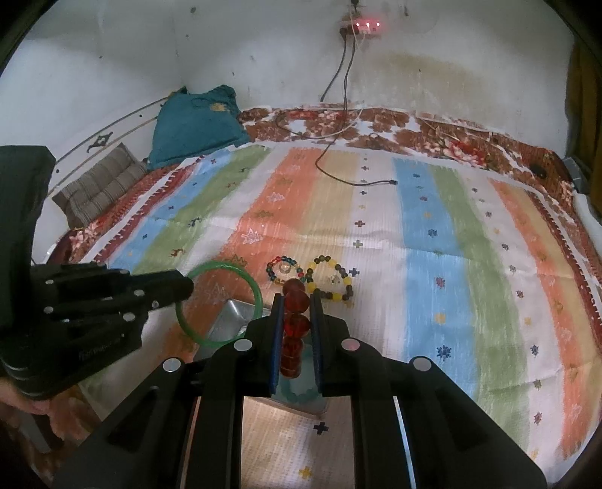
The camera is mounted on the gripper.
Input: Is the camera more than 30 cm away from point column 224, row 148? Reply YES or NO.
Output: YES
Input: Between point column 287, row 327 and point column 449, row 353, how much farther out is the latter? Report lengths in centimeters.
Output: 12.2 cm
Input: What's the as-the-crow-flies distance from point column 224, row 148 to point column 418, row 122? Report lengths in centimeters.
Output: 76.3 cm
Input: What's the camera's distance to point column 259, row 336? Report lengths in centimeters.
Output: 8.3 cm
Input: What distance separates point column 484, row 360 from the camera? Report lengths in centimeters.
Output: 21.4 cm
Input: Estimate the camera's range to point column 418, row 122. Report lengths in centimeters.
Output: 74.8 cm
